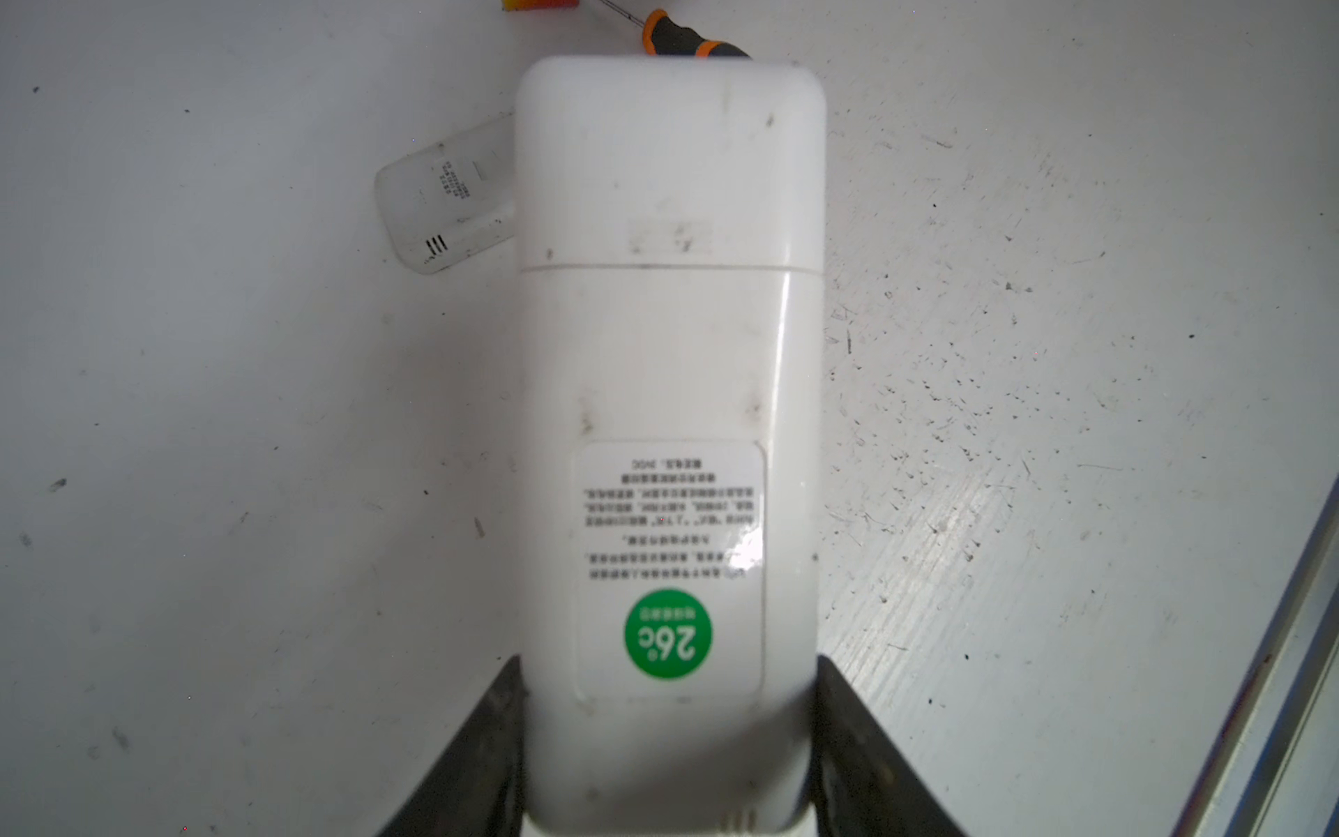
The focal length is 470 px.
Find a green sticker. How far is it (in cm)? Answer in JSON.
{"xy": [667, 632], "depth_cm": 7.9}
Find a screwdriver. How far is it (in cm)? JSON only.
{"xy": [667, 39], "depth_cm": 24.6}
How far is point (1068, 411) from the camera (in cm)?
21.9
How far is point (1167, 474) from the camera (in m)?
0.213
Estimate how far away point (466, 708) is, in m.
0.192
